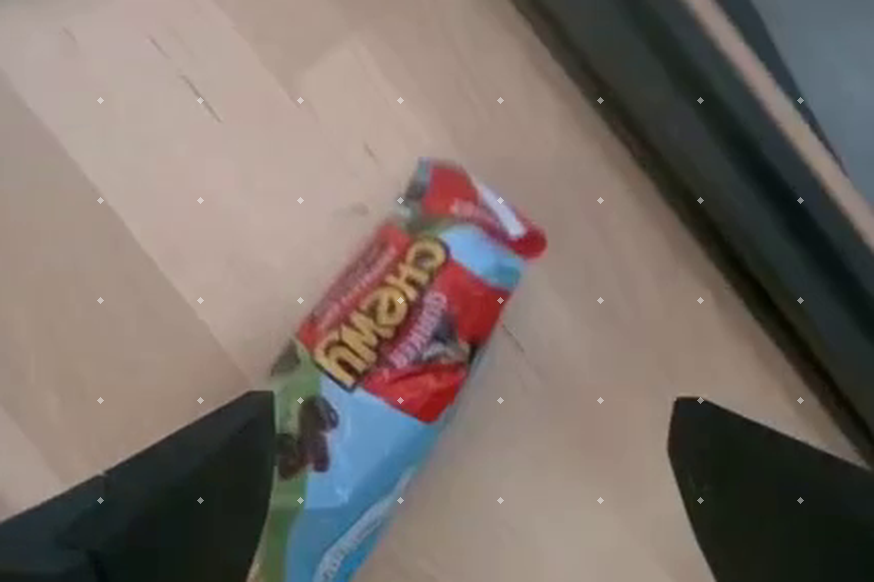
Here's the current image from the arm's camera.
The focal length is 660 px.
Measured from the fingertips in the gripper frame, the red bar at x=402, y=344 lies 0.013 m to the left, 0.009 m up and 0.017 m forward.
